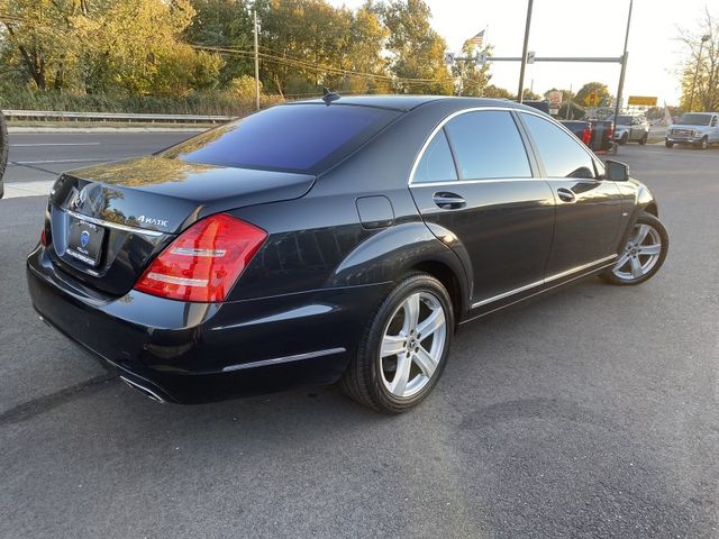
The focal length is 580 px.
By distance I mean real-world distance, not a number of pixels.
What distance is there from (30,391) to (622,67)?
27482mm

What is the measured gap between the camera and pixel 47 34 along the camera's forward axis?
27688 millimetres

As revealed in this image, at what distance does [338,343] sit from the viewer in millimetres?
2529

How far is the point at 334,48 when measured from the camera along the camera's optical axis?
59.7 meters

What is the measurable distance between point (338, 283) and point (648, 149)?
30143 mm

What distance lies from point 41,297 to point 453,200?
2.10m

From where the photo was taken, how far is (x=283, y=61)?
56.7 metres

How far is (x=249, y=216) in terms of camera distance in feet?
7.38

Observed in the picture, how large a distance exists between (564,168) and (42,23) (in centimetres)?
3141

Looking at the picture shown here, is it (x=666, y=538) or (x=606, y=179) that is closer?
(x=666, y=538)

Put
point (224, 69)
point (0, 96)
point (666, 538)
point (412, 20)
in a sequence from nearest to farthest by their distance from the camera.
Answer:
point (666, 538)
point (0, 96)
point (224, 69)
point (412, 20)

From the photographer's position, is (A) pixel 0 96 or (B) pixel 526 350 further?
(A) pixel 0 96

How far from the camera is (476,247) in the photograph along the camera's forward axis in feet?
10.5

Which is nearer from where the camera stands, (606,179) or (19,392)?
(19,392)

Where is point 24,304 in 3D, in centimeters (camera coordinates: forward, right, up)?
(406, -237, -25)

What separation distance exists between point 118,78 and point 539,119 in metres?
34.4

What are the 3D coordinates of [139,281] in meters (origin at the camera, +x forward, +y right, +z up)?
(2.27, -0.87, -0.05)

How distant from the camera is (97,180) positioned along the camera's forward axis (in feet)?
8.53

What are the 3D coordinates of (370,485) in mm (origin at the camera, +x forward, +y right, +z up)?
(2402, 45, -903)

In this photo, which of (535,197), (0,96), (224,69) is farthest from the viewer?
(224,69)

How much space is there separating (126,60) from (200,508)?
110ft

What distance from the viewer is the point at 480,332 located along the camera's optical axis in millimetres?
4090

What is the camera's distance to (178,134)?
83.1 ft
